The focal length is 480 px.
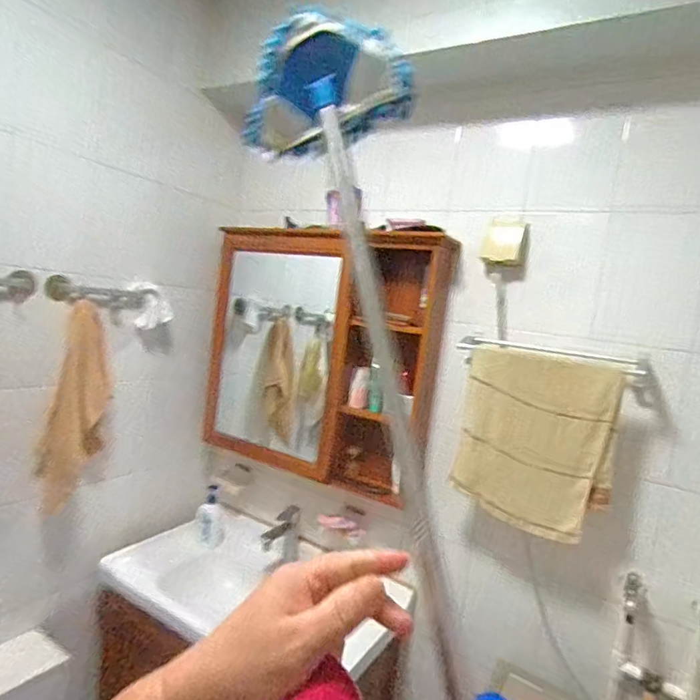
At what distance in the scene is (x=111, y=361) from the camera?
5.143 ft

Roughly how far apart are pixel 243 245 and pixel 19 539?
3.680ft

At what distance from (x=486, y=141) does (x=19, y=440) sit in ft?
5.137

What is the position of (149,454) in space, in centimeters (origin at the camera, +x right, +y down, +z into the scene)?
(-71.0, 37.0, 170.0)

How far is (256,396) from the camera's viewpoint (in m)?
2.178

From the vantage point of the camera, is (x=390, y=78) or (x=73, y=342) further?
(x=73, y=342)

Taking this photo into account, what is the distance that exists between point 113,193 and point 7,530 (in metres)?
1.009

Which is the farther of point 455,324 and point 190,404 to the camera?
point 190,404

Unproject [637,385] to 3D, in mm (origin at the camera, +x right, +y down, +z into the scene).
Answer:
(691, 84, 1154)

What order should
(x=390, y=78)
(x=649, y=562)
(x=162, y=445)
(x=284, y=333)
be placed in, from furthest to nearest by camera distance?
(x=284, y=333)
(x=162, y=445)
(x=649, y=562)
(x=390, y=78)

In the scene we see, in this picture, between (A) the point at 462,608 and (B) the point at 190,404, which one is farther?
(B) the point at 190,404

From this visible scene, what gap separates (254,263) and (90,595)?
137.4cm

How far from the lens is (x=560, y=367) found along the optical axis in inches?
44.23

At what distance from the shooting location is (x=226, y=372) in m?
2.059

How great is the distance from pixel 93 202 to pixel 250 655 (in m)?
1.458

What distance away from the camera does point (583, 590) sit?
49.28 inches

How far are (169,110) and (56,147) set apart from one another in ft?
1.547

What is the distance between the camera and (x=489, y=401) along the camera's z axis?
121.0 cm

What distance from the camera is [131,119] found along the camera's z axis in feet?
4.849

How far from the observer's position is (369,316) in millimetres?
1498

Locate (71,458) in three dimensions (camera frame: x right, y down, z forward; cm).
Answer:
(-85.0, 33.1, 146.4)

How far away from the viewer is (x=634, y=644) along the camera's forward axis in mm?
1175

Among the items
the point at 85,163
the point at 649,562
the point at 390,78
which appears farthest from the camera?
the point at 85,163
